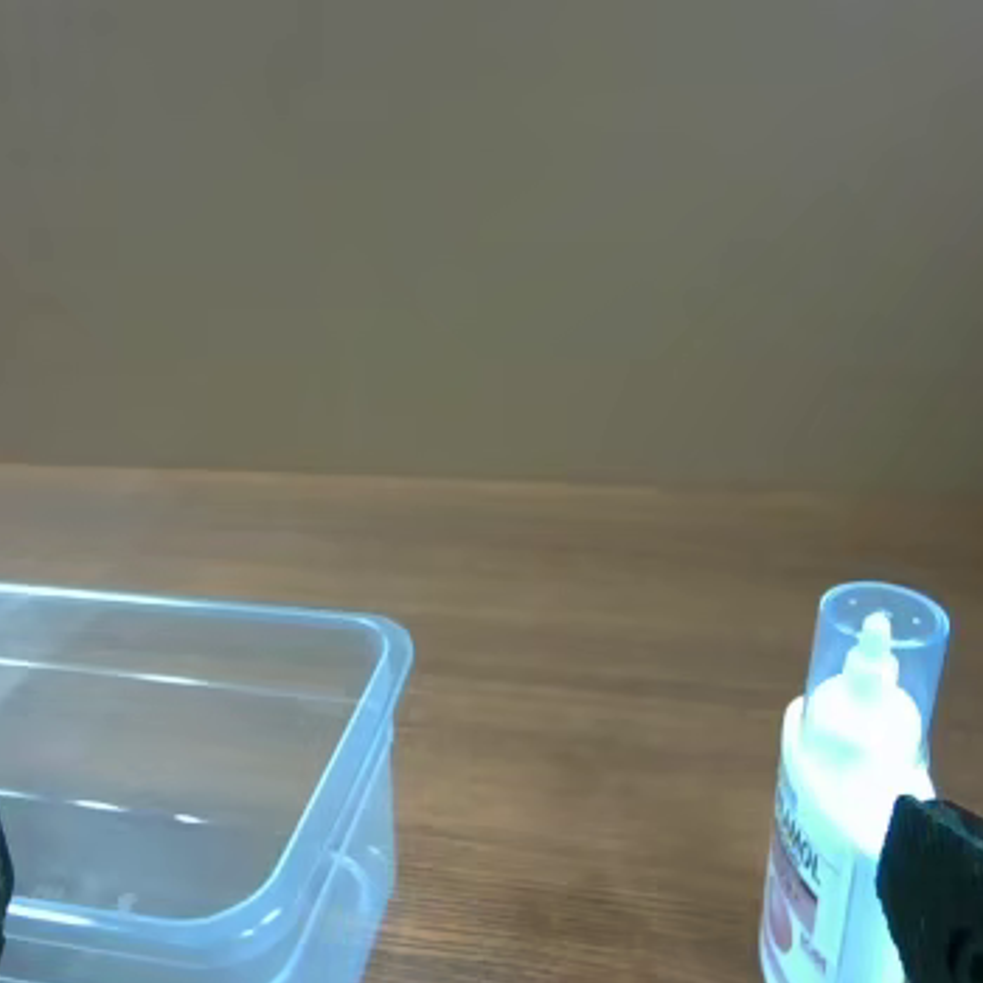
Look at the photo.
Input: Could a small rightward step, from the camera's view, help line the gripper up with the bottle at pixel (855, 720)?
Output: yes
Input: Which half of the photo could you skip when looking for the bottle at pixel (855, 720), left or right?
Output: left
